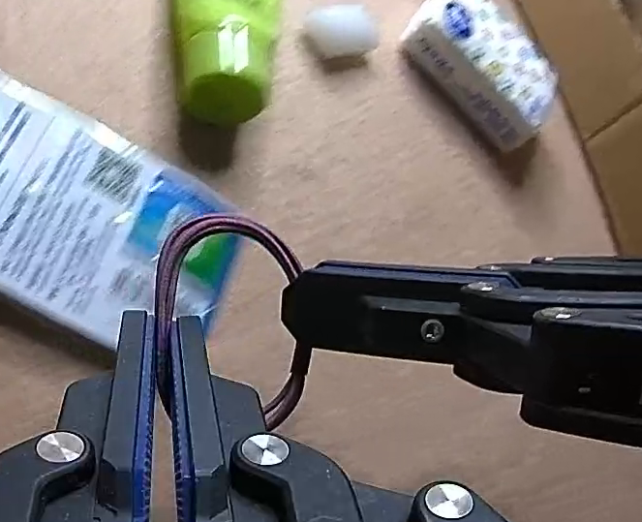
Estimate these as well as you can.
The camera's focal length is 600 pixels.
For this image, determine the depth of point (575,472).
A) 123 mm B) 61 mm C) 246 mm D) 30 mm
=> C) 246 mm
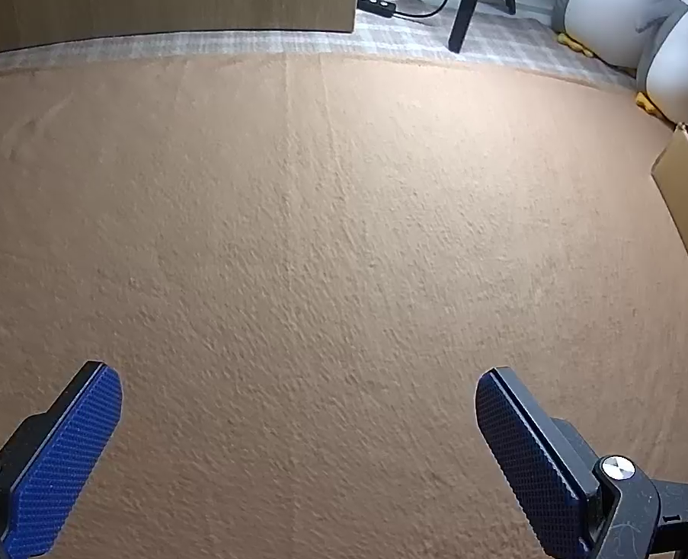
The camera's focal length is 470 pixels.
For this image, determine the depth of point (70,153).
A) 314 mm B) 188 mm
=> A) 314 mm
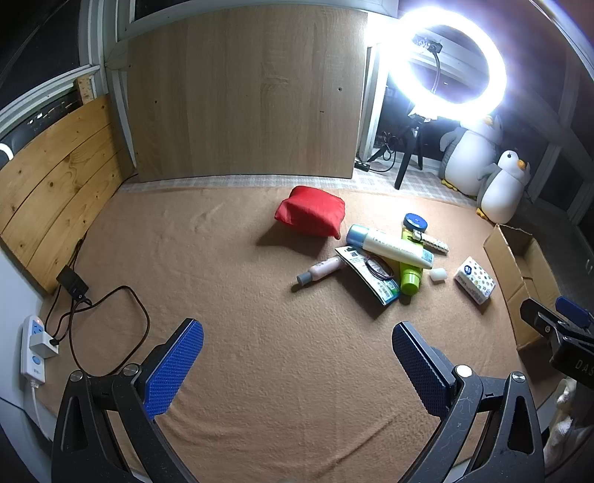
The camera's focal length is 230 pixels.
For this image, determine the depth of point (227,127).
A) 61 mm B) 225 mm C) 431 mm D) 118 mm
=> C) 431 mm
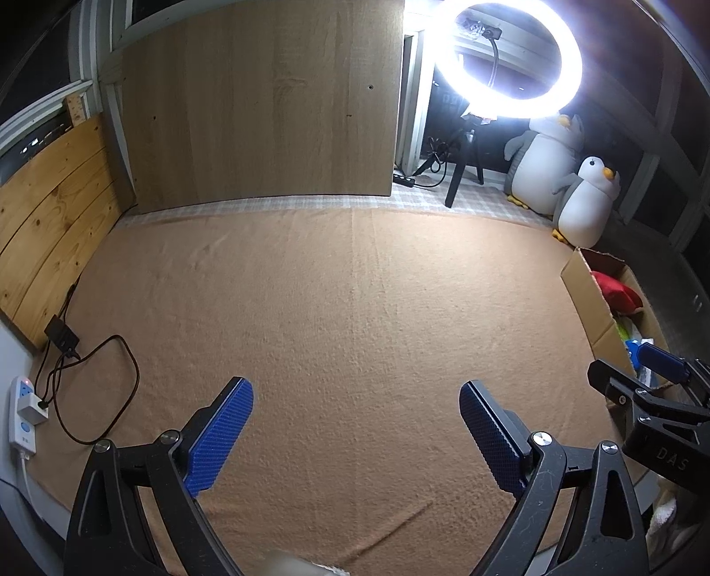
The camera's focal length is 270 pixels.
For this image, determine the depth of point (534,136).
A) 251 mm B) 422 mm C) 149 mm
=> B) 422 mm
